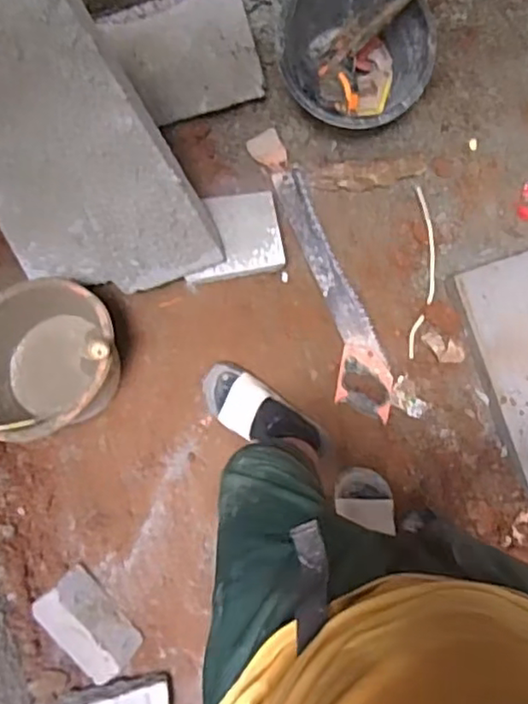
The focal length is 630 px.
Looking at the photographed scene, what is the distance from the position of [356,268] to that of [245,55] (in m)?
0.469

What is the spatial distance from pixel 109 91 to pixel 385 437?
779 millimetres

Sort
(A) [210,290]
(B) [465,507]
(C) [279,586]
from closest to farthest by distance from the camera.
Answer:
(C) [279,586], (B) [465,507], (A) [210,290]

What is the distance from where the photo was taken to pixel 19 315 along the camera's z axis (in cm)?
117.3

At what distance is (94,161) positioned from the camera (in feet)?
3.066

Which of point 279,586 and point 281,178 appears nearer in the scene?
point 279,586

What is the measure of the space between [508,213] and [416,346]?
14.16 inches

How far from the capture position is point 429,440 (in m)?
1.228

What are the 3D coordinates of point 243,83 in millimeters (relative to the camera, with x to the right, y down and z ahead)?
(-36, -527, 1217)

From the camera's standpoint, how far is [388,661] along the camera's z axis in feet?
1.096

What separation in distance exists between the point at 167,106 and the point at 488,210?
0.693 meters

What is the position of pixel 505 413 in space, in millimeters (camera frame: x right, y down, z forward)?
(469, 119, 1178)

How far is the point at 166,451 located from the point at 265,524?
0.600m

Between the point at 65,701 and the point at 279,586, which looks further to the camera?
the point at 65,701

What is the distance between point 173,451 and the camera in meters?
1.237

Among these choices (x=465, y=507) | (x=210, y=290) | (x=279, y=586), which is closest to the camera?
(x=279, y=586)

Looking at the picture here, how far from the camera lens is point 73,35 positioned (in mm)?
776

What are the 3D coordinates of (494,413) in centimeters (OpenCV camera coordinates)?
(46.0, 12.0, 121.2)

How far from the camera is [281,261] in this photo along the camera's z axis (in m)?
1.233

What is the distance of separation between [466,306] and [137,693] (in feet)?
3.119

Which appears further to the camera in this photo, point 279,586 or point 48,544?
point 48,544

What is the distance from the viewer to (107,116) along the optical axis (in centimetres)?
87.5

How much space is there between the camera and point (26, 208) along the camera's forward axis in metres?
1.054
